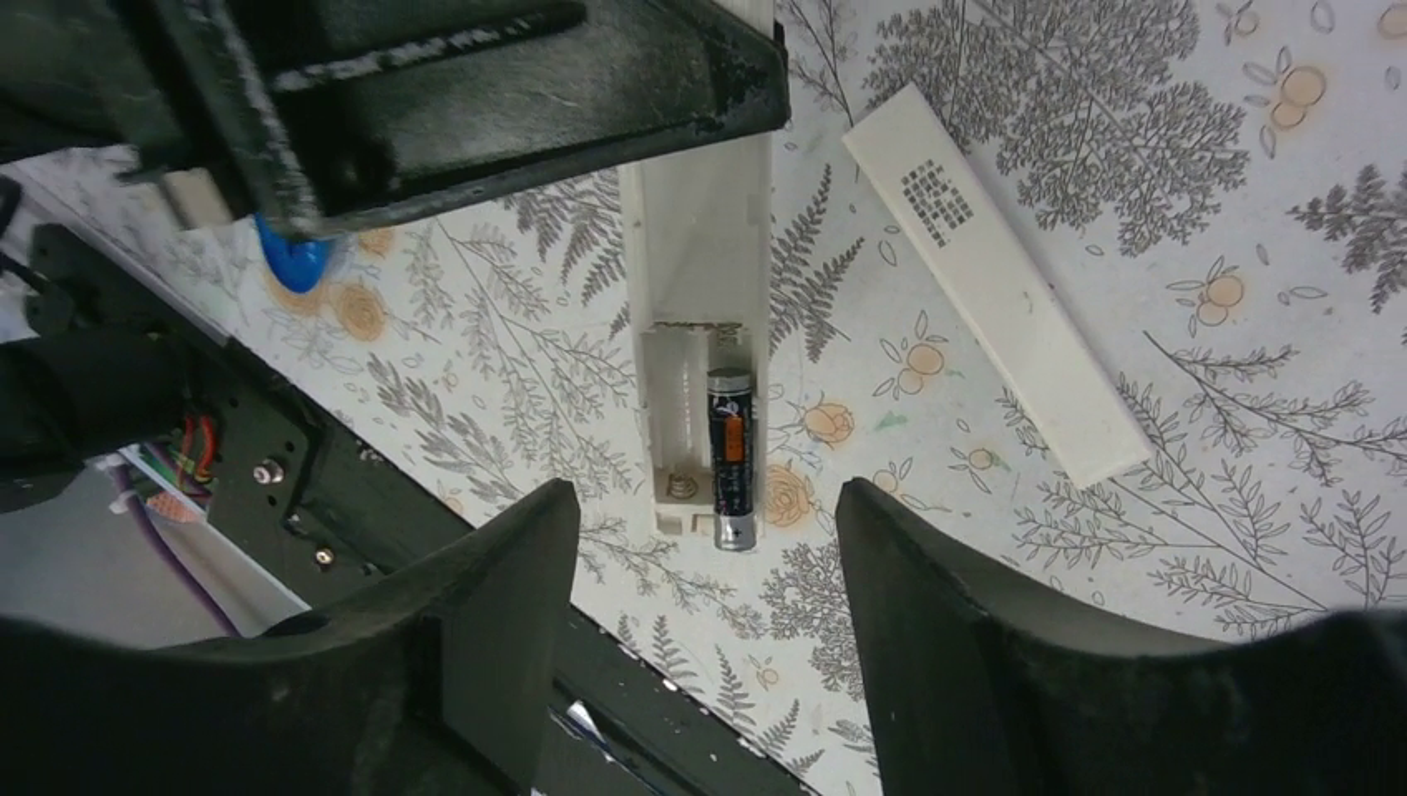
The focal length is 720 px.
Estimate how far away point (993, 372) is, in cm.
25.6
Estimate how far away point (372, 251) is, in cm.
32.8
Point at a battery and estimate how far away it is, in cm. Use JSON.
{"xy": [730, 380], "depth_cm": 15.6}
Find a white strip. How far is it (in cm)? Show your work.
Location: (901, 145)
Opposite edges: (876, 109), (1120, 471)
Size in pixels = √((1120 − 876)² + (471 − 109)²) = 437 px
Physical size ≈ 15.0 cm
Depth = focal length × physical size / size in pixels = 720 × 15.0 / 437 = 24.7 cm
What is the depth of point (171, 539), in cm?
43.8
